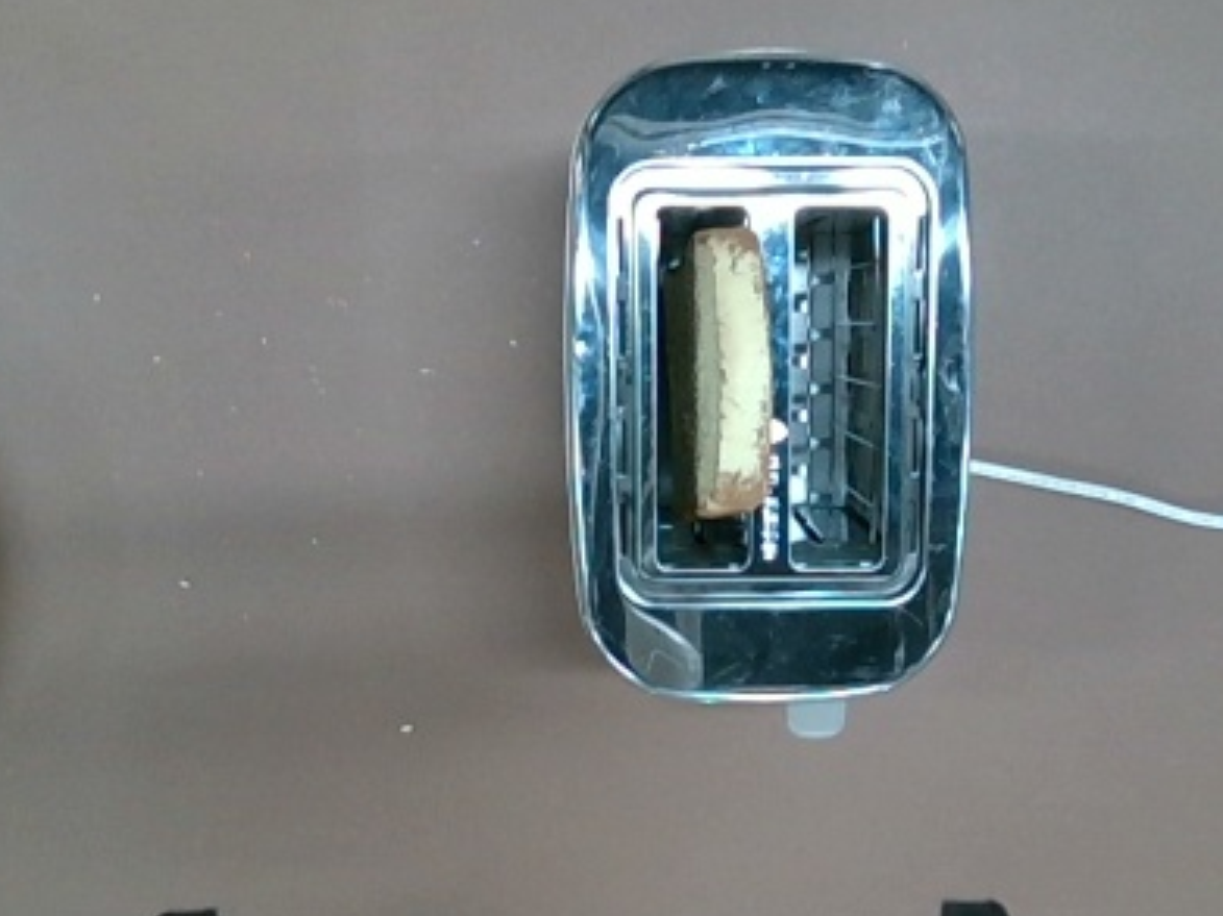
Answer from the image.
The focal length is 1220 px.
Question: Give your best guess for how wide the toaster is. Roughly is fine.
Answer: 15 cm

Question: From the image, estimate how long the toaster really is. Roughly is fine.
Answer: 25 cm

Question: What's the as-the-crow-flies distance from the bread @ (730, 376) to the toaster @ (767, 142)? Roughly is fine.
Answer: 9 cm

